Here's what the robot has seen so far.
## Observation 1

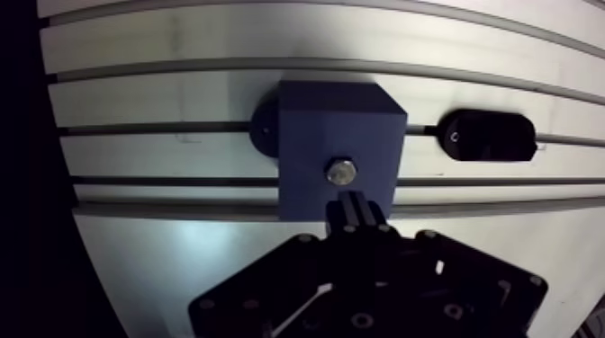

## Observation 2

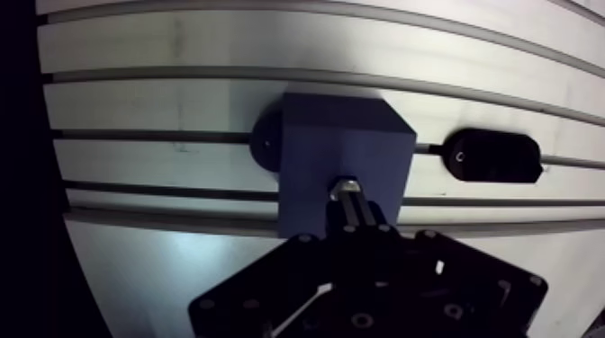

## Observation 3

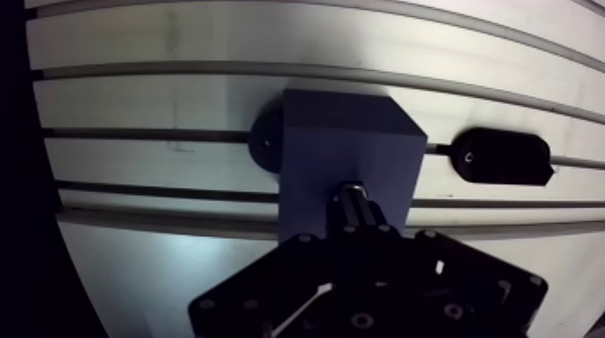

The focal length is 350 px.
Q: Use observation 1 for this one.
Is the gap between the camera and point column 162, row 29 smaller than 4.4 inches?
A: No.
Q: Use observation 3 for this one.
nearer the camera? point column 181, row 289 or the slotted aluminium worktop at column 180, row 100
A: The slotted aluminium worktop at column 180, row 100.
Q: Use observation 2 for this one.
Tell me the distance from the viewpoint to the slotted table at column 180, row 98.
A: Approximately 9.5 inches.
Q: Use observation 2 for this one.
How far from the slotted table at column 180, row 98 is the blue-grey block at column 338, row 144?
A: Approximately 4.9 inches.
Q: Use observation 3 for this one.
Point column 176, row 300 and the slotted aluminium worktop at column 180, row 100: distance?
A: Approximately 7.8 inches.
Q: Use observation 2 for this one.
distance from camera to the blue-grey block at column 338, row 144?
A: Approximately 7.3 inches.
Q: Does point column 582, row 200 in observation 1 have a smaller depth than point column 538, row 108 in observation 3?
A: No.
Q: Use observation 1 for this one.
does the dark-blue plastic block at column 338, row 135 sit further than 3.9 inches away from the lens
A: Yes.
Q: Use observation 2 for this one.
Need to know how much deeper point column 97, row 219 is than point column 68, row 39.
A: Approximately 2.6 inches.
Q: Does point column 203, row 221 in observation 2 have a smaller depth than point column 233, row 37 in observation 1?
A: No.
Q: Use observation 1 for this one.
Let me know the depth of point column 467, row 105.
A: Approximately 10.2 inches.
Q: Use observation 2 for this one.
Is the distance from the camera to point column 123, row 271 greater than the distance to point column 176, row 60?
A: Yes.
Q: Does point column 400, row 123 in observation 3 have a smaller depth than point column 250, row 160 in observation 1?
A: Yes.
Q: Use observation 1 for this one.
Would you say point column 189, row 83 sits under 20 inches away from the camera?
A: Yes.
